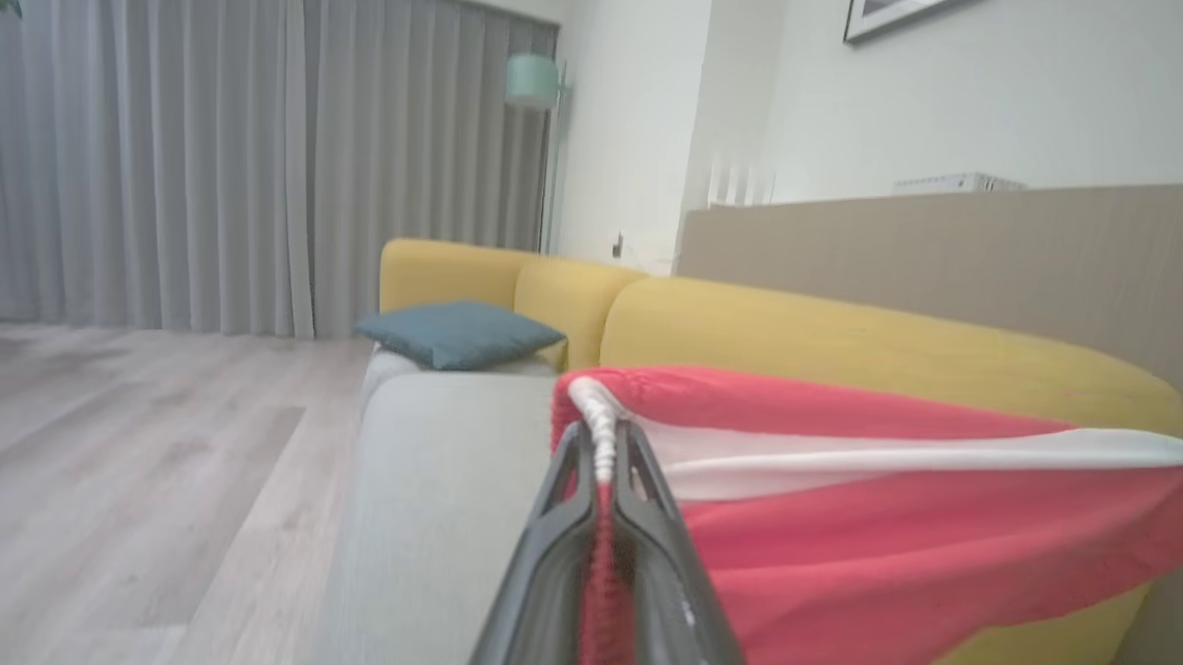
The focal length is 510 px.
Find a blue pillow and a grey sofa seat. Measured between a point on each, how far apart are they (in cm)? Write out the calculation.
Blue pillow: pixel (463, 336), depth ≈ 144.0 cm
Grey sofa seat: pixel (455, 426), depth ≈ 93.1 cm
Difference across the image ≈ 25.5 cm
Depth difference = 144.0 - 93.1 = 50.9 cm
Total distance = √(difference across the image² + depth difference²) = √(25.5² + 50.9²) = 56.9 cm
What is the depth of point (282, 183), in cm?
285.5
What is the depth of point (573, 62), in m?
2.836
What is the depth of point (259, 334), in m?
3.005
